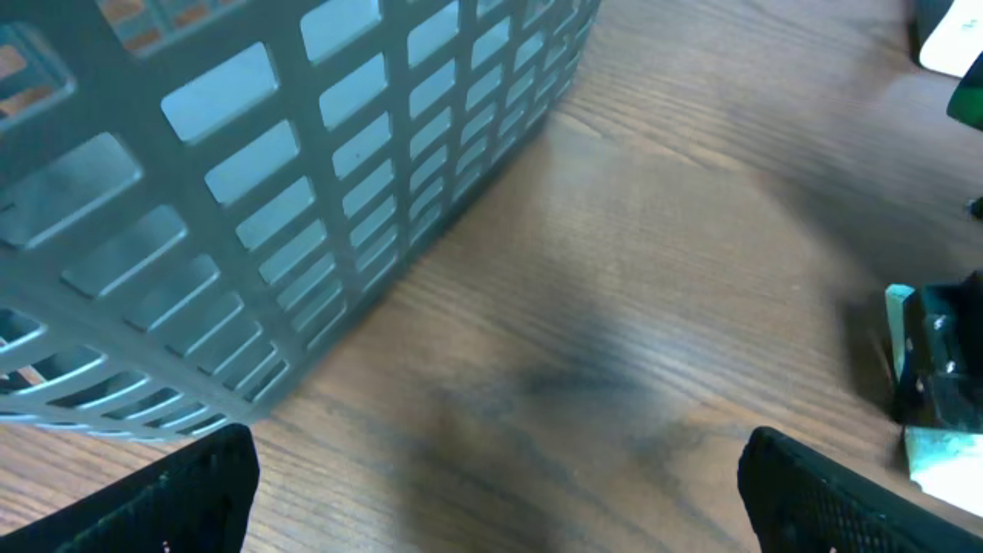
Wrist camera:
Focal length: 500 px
1. Check the distance from my fingertips to the grey basket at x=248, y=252.
10 cm
